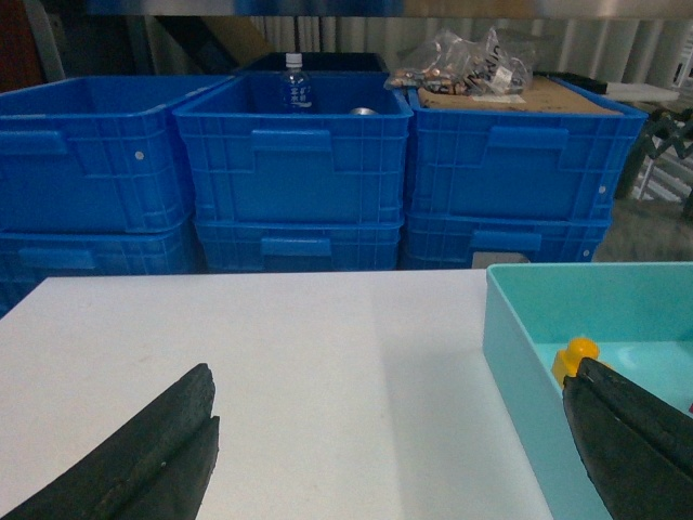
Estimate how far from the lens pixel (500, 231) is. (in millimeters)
approximately 679 mm
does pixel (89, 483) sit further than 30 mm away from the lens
yes
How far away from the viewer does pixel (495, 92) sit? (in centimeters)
approximately 77.5 cm
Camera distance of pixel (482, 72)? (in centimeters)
approximately 78.1 cm
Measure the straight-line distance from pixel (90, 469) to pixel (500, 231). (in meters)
approximately 0.672 m
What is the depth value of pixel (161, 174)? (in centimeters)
approximately 57.7 cm
